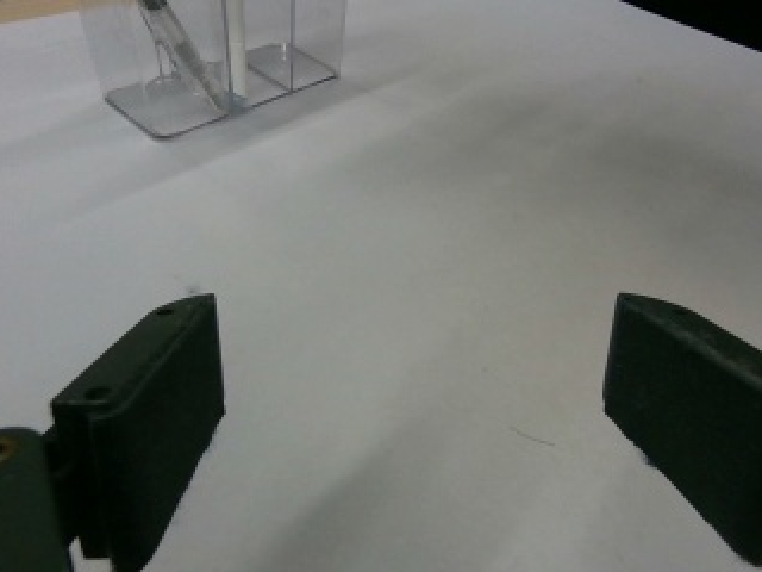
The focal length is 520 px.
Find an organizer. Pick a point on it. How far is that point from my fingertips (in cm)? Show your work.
Where the fingertips would meet: at (417, 320), depth ≈ 11.4 cm
Organizer: at (196, 58), depth ≈ 23.6 cm
Forward = object depth − fingertip depth = 23.6 − 11.4 = 12.2 cm
Right of the fingertips ≈ -9.1 cm
Down from the fingertips ≈ -11.2 cm
Total distance = √(forward² + right² + down²) = √(12.2² + (-9.1)² + (-11.2)²) = 18.9 cm
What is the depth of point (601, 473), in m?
0.159
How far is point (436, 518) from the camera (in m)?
0.144
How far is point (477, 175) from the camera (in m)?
0.265
